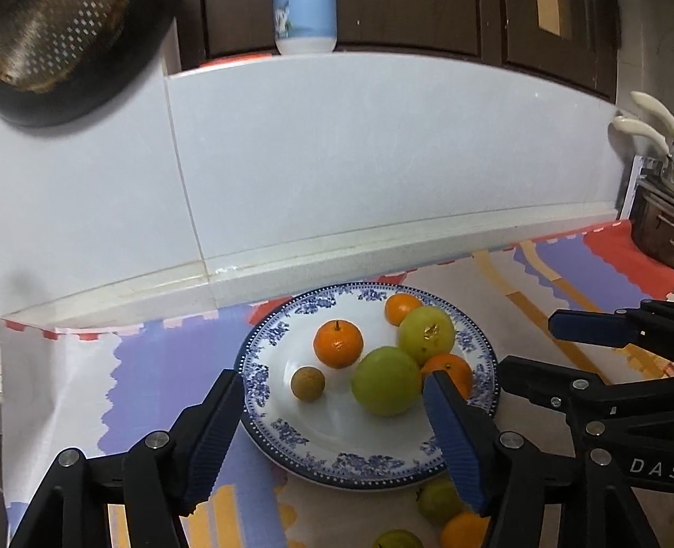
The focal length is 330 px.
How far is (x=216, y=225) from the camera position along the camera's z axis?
30.8 centimetres

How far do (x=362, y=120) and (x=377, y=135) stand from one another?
0.022m

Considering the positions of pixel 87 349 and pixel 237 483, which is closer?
pixel 237 483

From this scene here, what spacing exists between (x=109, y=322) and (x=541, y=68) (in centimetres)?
68.7

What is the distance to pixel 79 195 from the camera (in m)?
0.241

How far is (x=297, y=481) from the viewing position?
0.190 m

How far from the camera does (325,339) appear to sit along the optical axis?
0.863 ft

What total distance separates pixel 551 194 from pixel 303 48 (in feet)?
1.321

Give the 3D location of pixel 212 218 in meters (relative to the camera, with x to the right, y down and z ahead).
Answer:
(-0.121, -0.054, 0.303)

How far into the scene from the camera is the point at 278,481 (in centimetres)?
19.0

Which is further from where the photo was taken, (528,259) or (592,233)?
(592,233)

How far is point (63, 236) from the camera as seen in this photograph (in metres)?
0.253

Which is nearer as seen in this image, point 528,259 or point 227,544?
point 227,544

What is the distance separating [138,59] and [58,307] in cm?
28.2

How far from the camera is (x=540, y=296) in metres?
0.340

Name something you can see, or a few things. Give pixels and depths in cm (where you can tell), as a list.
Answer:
- blue-and-white plate [284,433]: 21.1 cm
- yellow-green apple [427,335]: 24.5 cm
- green apple [386,381]: 21.0 cm
- patterned mat [150,388]: 25.5 cm
- metal pot [671,237]
- small brown fruit [307,383]: 23.8 cm

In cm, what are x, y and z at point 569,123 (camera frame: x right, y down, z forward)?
(33.9, -22.5, 35.8)

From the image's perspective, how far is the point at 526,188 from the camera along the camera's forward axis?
396 millimetres
